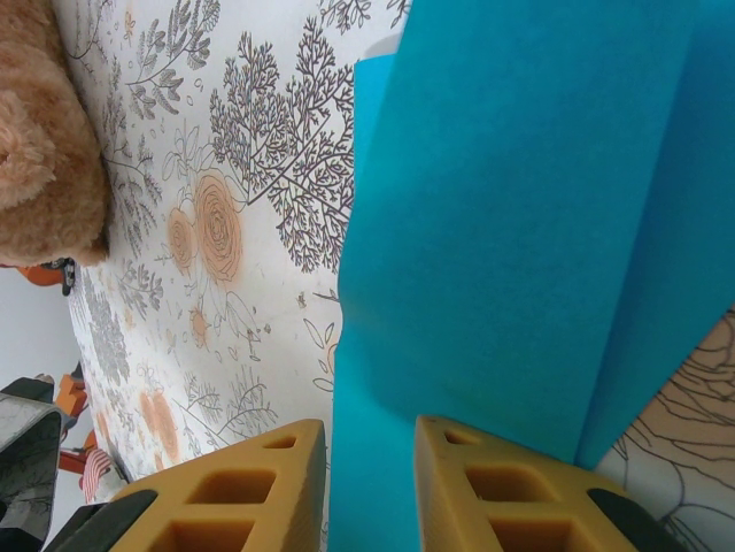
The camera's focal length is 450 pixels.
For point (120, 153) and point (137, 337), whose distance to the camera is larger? Point (137, 337)
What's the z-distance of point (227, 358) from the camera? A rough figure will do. 18 cm
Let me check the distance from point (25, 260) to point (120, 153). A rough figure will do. 8 cm
